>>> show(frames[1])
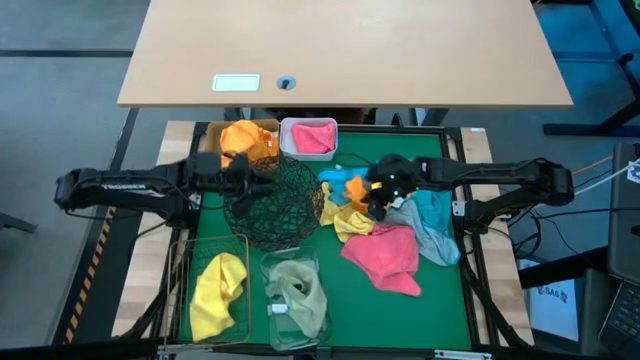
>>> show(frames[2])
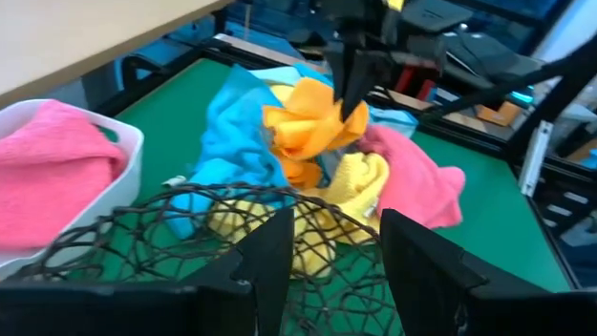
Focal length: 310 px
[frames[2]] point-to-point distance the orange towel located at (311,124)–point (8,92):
43.0 centimetres
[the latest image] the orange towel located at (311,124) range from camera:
36.5 centimetres
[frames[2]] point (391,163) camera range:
42.7 centimetres
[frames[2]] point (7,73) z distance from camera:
45.8 centimetres
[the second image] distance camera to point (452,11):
112.9 centimetres
